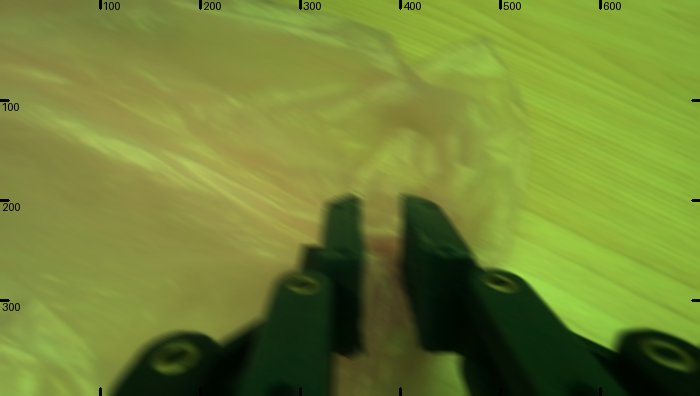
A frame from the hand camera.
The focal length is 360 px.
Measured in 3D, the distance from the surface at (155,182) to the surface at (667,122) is 19.2 centimeters.
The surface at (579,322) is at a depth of 10.3 centimeters.
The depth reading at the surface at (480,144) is 11.7 centimeters.
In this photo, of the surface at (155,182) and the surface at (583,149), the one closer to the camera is the surface at (155,182).
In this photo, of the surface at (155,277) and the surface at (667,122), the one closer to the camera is the surface at (155,277).
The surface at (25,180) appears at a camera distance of 10.8 centimeters.
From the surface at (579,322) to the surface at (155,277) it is 11.7 centimeters.
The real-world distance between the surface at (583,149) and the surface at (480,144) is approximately 5.1 centimeters.
